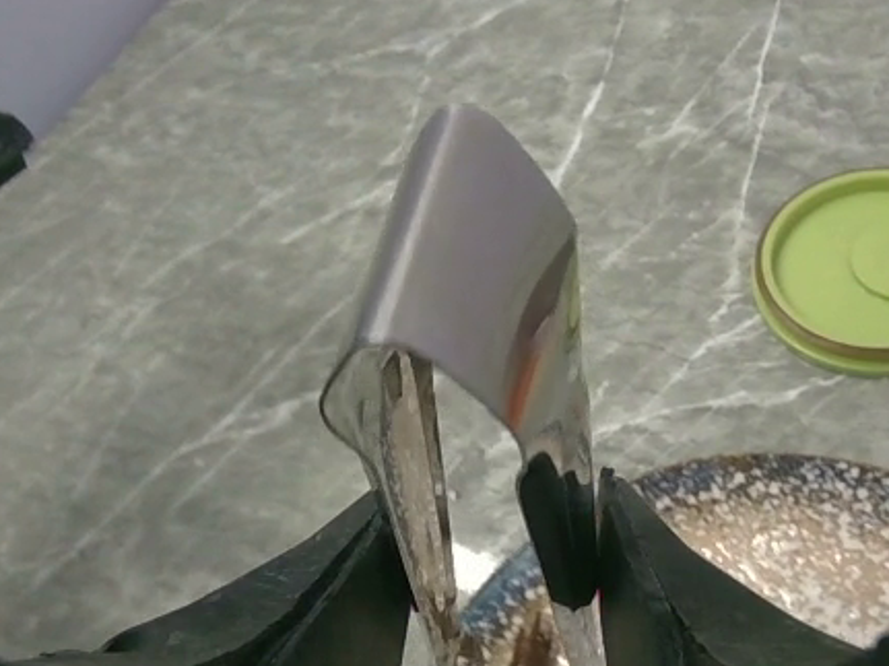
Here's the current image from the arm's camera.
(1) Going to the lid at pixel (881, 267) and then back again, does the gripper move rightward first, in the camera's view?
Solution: yes
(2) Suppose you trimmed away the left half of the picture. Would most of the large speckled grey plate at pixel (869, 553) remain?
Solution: yes
